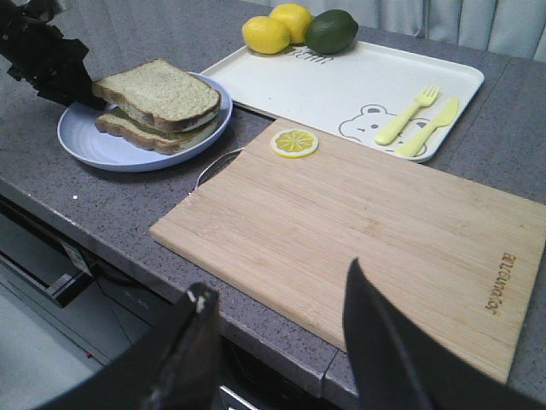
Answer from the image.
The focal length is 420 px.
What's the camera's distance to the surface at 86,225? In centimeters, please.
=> 45.4 centimeters.
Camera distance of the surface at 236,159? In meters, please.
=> 0.499 meters.
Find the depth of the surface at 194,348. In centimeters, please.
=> 8.9 centimeters.
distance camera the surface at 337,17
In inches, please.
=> 26.7 inches.
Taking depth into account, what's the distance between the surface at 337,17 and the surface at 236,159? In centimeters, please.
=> 33.6 centimeters.
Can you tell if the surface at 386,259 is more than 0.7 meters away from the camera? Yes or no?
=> No.
